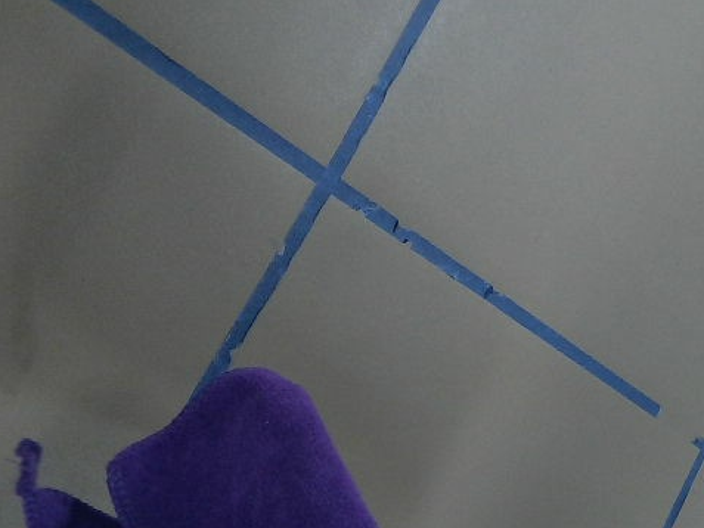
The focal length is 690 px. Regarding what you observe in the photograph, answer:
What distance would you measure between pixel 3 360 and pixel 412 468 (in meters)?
0.232

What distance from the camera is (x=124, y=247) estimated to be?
33.1cm

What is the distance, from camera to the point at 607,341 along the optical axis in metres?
0.475

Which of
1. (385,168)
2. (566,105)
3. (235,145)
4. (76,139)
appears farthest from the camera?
(566,105)

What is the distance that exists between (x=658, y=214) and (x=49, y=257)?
39.3cm

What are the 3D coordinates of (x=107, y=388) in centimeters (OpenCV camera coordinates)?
(-11.7, 6.0, 33.5)

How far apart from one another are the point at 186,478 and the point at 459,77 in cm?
26.2

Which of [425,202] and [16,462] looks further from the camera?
[425,202]

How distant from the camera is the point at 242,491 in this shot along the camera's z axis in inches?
9.93

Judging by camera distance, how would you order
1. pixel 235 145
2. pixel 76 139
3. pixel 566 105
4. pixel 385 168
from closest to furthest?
pixel 76 139, pixel 235 145, pixel 385 168, pixel 566 105

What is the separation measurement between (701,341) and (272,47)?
0.394 meters

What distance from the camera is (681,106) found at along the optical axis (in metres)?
0.478

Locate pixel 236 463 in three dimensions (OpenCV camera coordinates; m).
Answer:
(-0.043, 0.075, 0.259)

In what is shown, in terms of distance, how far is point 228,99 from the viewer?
0.343 meters

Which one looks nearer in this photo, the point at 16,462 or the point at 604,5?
the point at 16,462

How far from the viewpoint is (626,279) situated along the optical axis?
1.561 feet

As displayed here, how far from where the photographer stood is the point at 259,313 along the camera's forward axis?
363mm

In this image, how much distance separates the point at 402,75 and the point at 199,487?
0.238 metres

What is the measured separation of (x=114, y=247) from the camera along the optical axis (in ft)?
1.078

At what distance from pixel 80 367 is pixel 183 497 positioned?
93 mm

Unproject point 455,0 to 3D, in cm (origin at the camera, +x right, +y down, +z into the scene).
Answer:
(5.9, -14.9, 39.0)

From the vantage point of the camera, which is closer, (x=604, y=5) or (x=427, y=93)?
(x=427, y=93)

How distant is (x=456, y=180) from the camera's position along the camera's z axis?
0.405 metres
